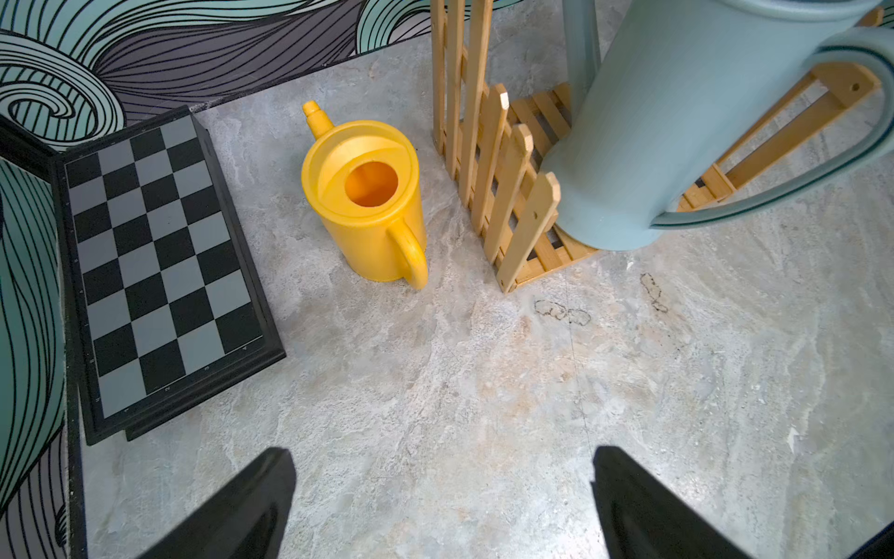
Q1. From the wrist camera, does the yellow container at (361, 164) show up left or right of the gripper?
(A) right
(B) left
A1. B

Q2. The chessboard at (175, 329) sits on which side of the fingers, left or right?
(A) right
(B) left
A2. B

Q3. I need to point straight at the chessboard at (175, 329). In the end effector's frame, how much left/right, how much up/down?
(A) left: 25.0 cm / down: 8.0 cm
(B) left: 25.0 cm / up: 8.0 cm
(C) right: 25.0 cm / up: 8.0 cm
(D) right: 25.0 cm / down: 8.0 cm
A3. A

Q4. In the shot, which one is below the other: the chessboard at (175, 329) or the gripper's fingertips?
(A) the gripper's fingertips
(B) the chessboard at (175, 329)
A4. A

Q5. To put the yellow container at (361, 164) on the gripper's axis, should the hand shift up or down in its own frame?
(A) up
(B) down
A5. A

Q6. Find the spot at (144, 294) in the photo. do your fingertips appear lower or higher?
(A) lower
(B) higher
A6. A

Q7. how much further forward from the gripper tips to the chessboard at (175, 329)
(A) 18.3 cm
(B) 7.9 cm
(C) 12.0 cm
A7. A

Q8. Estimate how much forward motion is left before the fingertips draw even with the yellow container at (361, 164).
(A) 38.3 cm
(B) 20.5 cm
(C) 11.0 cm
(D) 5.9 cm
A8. B

